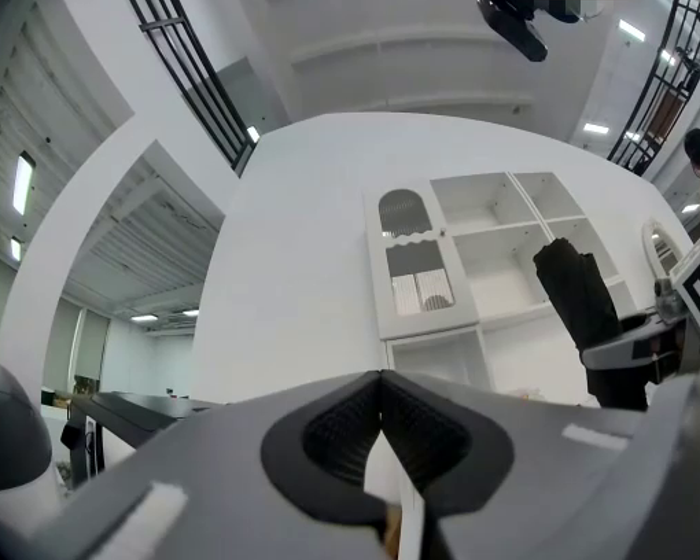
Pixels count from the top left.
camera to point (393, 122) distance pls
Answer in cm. About 156.3 centimeters.
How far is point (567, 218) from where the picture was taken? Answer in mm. 558 millimeters from the camera.
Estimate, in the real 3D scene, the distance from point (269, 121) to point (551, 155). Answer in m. It comes to 4.097 meters.
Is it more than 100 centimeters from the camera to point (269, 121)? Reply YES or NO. YES
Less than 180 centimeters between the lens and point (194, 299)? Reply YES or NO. NO
